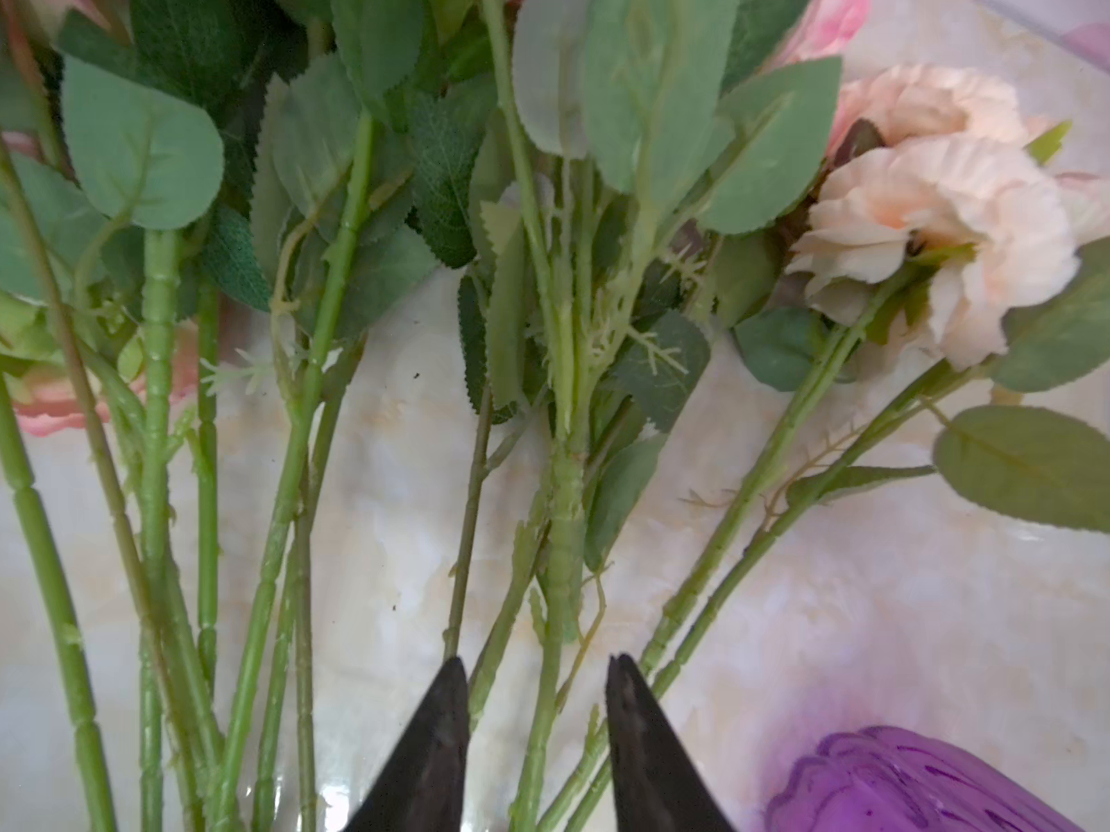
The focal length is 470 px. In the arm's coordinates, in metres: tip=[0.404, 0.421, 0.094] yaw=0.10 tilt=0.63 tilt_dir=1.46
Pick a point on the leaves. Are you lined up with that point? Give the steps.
Leaves: at (140, 144)
Going straight down, the gripper lands at: (508, 621)
Gap right in the picture: about -0.093 m
Gap up in the picture: about 0.115 m
Picture right, in the arm's axes = (cos(yaw), sin(yaw)) = (cos(0.10), sin(0.10)) = (0.995, 0.100)
Picture up, in the arm's axes = (-sin(yaw), cos(yaw)) = (-0.100, 0.995)
Move = gap right * picture right + gap up * picture up = -0.093 * (0.995, 0.100) + 0.115 * (-0.100, 0.995) = (-0.104, 0.105) m
New position = tip + move = (0.404, 0.421) + (-0.104, 0.105) = (0.300, 0.526) m
Length of the move = sqrt((-0.104)^2 + 0.105^2) = 0.148 m
Lined up (within 0.02 m)? 0.148 >= 0.02, so no
